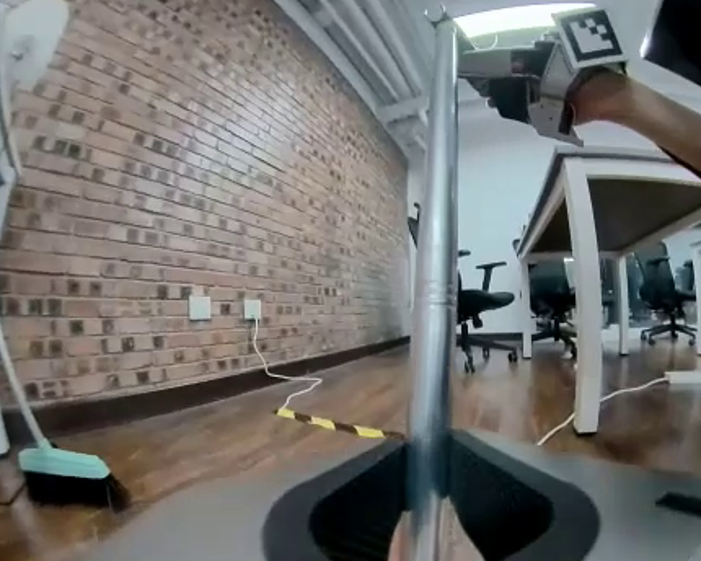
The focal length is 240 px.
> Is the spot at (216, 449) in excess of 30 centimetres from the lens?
yes
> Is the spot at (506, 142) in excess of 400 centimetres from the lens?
no
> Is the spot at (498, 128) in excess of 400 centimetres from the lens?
no
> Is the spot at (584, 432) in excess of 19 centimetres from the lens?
yes
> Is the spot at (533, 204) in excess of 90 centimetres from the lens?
yes
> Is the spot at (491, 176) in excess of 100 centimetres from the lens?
yes
